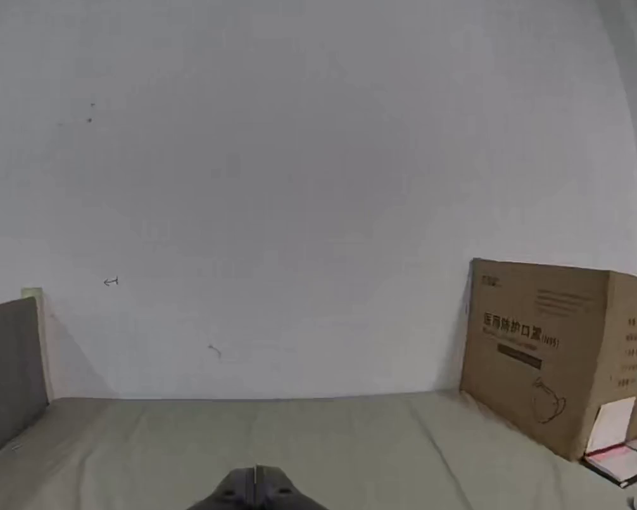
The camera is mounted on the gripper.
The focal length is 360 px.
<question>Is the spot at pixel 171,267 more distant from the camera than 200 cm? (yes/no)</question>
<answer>no</answer>
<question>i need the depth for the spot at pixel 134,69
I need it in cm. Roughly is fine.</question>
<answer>about 101 cm</answer>
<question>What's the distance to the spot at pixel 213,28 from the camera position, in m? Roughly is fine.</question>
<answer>about 1.07 m</answer>
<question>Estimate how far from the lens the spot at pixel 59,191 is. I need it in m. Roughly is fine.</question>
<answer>about 0.95 m</answer>
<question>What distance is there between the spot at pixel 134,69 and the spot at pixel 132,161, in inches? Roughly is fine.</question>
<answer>about 13 in</answer>
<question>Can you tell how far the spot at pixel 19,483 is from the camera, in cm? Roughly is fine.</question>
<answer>about 44 cm</answer>
